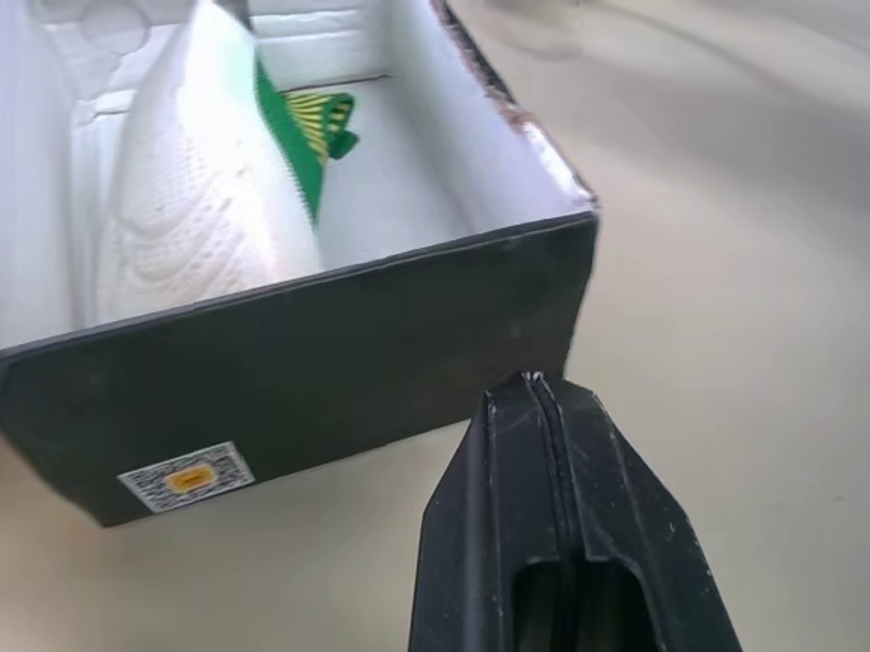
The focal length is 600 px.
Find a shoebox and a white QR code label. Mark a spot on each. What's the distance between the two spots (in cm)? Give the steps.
Shoebox: pixel (330, 350), depth ≈ 13.0 cm
White QR code label: pixel (197, 476), depth ≈ 14.5 cm
Difference across the image ≈ 4.8 cm
Depth difference = 14.5 - 13.0 = 1.5 cm
Straight-line distance = √(difference across the image² + depth difference²) = √(4.8² + 1.5²) = 5.0 cm
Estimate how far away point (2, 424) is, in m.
0.110
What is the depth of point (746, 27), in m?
0.320
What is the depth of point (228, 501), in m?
0.154
